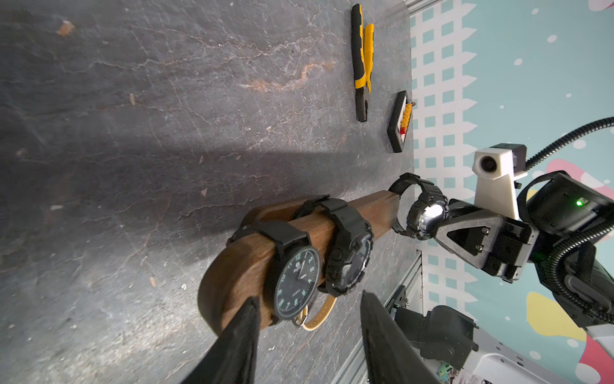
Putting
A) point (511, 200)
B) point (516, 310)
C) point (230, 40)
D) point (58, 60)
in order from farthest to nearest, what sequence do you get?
point (516, 310) > point (511, 200) > point (230, 40) > point (58, 60)

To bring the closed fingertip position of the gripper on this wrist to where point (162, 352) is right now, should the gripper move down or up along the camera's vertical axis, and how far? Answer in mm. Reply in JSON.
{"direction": "down", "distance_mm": 57}

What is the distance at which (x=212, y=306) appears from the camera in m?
0.096

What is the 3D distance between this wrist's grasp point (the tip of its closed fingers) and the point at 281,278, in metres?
0.021

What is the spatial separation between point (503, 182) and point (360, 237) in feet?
0.763

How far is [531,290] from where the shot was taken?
55.8cm

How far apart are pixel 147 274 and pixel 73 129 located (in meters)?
0.090

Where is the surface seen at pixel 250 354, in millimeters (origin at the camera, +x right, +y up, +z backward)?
(-23, -61, -83)

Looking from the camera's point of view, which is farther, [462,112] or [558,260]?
[462,112]

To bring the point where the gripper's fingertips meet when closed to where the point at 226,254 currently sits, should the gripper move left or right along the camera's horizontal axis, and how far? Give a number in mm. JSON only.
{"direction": "left", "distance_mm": 41}

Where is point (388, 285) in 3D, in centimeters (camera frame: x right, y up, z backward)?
(18.0, -21.2, -49.1)

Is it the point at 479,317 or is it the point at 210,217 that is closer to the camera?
the point at 210,217

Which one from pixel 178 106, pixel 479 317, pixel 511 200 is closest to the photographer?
pixel 178 106

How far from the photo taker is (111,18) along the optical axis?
0.129m

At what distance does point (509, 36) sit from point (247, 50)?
710 millimetres

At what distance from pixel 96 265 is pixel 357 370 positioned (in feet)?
1.344

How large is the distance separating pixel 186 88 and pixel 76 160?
0.080 meters

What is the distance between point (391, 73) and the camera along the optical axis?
514 mm

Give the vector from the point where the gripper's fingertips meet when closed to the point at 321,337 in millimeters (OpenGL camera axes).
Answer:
(17, -142, -197)

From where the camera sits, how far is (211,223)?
0.575ft

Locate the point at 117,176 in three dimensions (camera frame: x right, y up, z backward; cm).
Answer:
(-11.7, 0.6, -13.1)

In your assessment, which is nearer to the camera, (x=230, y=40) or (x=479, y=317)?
(x=230, y=40)

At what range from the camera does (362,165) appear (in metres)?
0.393

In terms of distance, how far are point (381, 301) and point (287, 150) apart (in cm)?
39.2

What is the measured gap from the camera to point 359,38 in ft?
1.157

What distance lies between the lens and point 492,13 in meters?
0.566

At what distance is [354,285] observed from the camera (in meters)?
0.168
